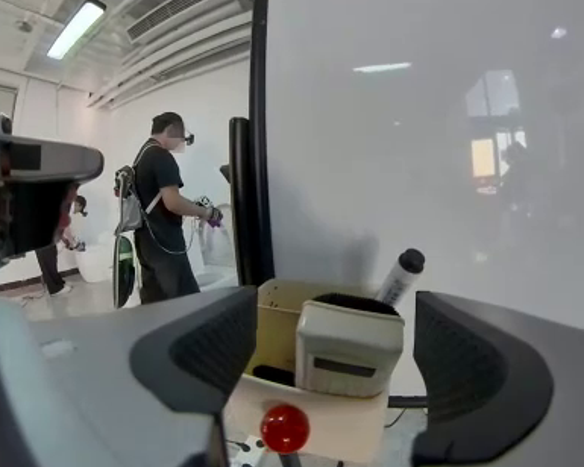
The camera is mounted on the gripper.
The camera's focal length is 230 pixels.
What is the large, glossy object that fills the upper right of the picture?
It is a whiteboard.
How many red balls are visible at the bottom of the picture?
There is one red ball.
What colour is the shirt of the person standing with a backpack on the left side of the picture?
The shirt is black.
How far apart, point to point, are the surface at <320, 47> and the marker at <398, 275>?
A straight line from the surface at <320, 47> to the marker at <398, 275> would be 21.2 centimetres long.
